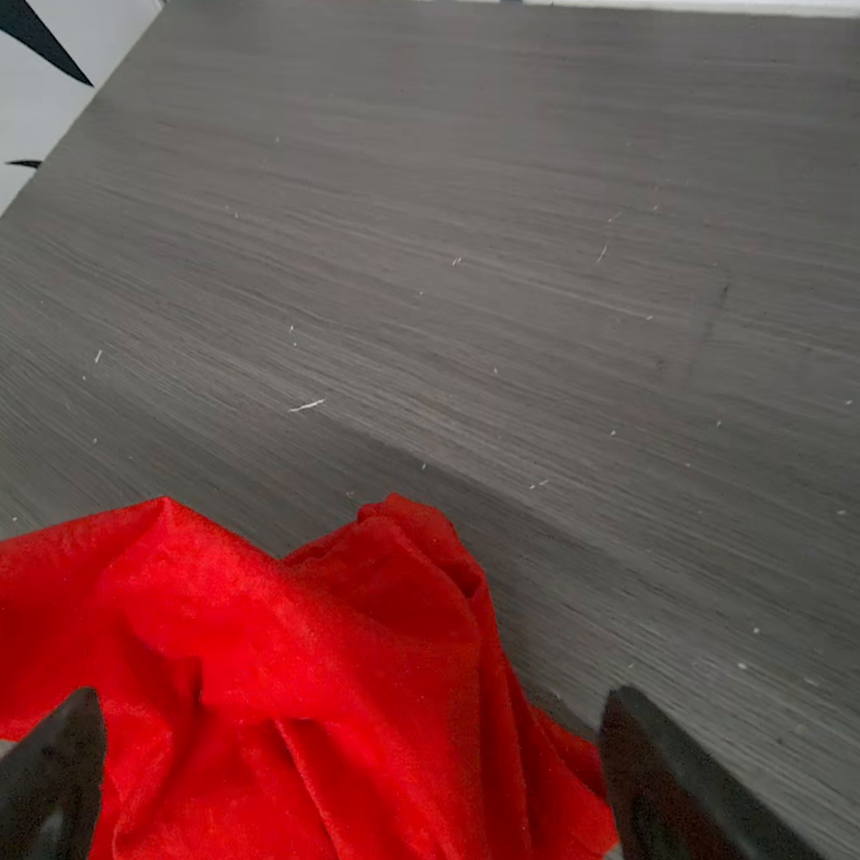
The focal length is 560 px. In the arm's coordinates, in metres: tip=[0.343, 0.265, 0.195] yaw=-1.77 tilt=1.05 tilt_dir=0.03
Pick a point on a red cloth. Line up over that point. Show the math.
Red cloth: pixel (334, 745)
Going straight down, the gripper lands at: (483, 732)
Error right in the image ≈ -0.045 m
Error up in the image ≈ -0.004 m
Image right, in the arm's axes = (cos(yaw), sin(yaw)) = (cos(-1.77), sin(-1.77)) = (-0.198, -0.980)
Image up, in the arm's axes = (-sin(yaw), cos(yaw)) = (0.980, -0.198)
Move = error right * image right + error up * image up = -0.045 * (-0.198, -0.980) + (-0.004) * (0.980, -0.198) = (0.005, 0.045) m
Goal = tip + move = (0.343, 0.265) + (0.005, 0.045) = (0.348, 0.310) m
Distance to move = sqrt(0.005^2 + 0.045^2) = 0.045 m
Lined up already (within 0.02 m)? 0.045 >= 0.02, so no
